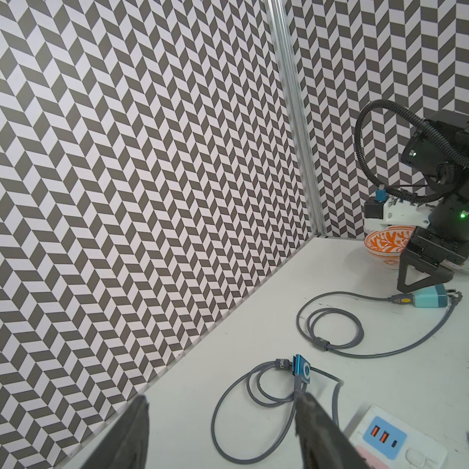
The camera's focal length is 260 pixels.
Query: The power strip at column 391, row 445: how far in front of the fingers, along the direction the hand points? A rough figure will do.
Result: The power strip at column 391, row 445: 5 inches.
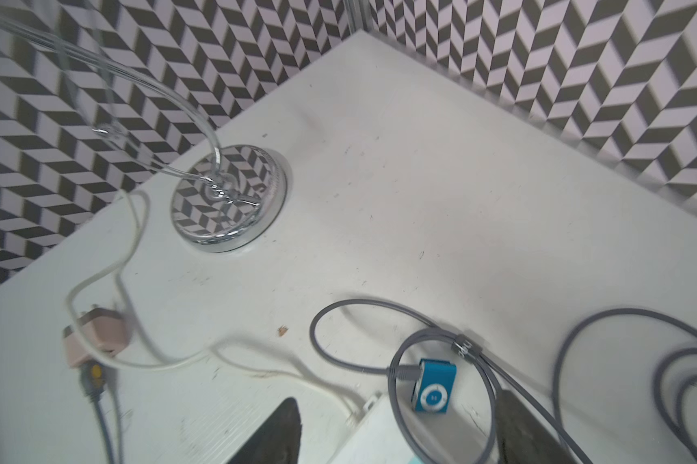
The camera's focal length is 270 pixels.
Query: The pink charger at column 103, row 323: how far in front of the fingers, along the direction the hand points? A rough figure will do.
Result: The pink charger at column 103, row 323: 6 inches.
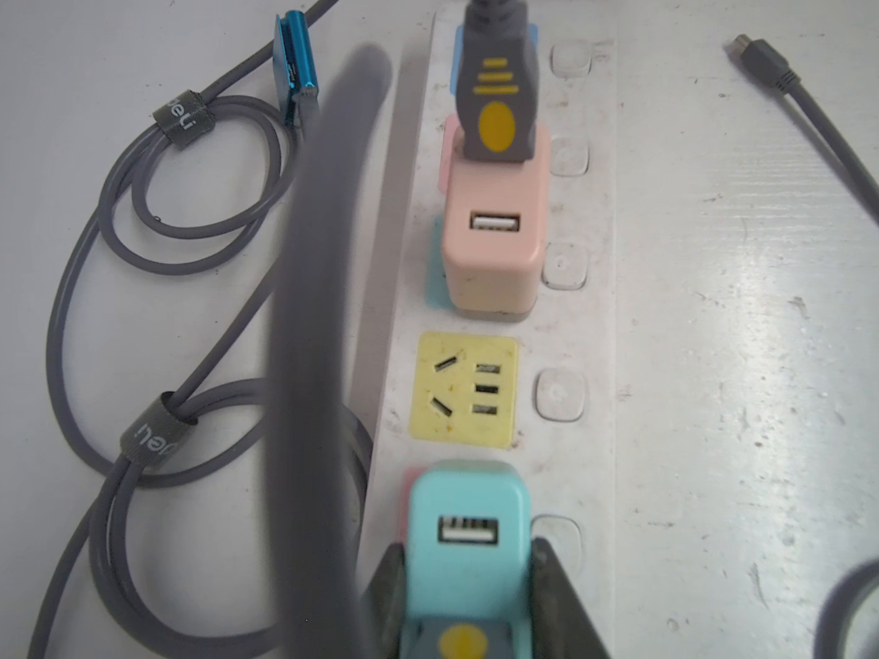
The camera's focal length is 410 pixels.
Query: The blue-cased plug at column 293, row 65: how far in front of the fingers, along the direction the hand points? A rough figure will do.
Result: The blue-cased plug at column 293, row 65: 6 inches.
